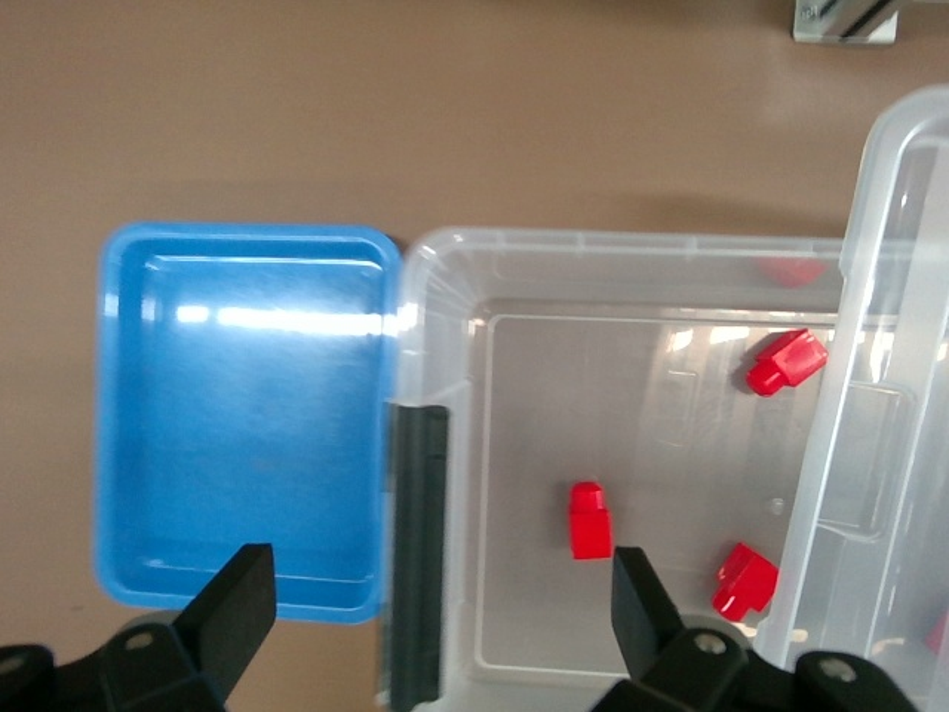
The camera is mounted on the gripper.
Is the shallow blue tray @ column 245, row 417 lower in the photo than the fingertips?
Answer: No.
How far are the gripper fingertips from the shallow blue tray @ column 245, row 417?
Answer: ~0.401 metres.
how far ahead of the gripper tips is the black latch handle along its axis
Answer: ~0.161 metres.
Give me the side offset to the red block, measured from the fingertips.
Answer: Right 0.097 metres.
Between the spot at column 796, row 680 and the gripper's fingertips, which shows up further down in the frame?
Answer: The spot at column 796, row 680.
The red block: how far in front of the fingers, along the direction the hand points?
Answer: ~0.284 metres.
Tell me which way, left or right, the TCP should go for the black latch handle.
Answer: Left.
